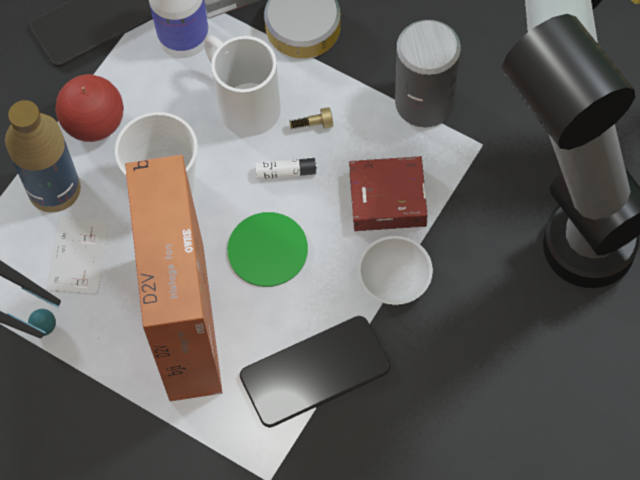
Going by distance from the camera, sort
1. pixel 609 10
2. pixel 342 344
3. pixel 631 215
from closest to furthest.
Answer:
pixel 631 215 < pixel 342 344 < pixel 609 10

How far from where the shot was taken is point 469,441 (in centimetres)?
155.9

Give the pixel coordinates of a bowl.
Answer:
(395, 270)

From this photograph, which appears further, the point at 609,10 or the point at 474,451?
the point at 609,10

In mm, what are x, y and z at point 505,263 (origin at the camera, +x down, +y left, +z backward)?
(25, -195, -1639)

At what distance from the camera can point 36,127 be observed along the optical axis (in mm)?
1545

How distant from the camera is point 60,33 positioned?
5.784 feet

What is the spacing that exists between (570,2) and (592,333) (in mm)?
431

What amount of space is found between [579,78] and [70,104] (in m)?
0.653

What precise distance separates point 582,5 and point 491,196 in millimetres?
401

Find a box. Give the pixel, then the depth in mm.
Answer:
(173, 278), 1414 mm

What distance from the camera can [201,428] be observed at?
1572 mm

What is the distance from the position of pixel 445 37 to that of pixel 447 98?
7.6 cm

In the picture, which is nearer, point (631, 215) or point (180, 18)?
point (631, 215)

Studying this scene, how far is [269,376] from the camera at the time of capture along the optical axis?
5.198 ft

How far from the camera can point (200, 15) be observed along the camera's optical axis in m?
1.702

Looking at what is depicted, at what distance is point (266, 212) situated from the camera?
1.667 meters

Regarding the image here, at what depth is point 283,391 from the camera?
62.09 inches

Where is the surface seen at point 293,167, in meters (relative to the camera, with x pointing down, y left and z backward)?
(-0.078, 0.029, -1.673)
